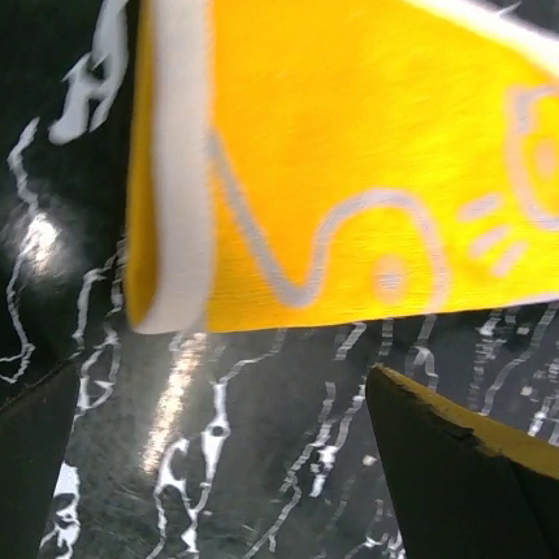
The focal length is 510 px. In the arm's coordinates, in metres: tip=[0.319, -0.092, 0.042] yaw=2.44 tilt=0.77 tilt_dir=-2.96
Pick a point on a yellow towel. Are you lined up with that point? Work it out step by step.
Yellow towel: at (346, 159)
Where the gripper would land if it went straight down: (173, 348)
Offset right in the image ≈ 0.062 m
Offset up in the image ≈ 0.064 m
Image right, in the arm's axes = (cos(yaw), sin(yaw)) = (cos(2.44), sin(2.44)) = (-0.764, 0.645)
Image up, in the arm's axes = (-sin(yaw), cos(yaw)) = (-0.645, -0.764)
Move = offset right × image right + offset up × image up = 0.062 × (-0.764, 0.645) + 0.064 × (-0.645, -0.764) = (-0.089, -0.009) m
New position = tip + move = (0.319, -0.092) + (-0.089, -0.009) = (0.230, -0.101) m
Length of the move = √((-0.089)² + (-0.009)²) = 0.089 m
Lined up (within 0.02 m)? 0.089 ≥ 0.02, so no
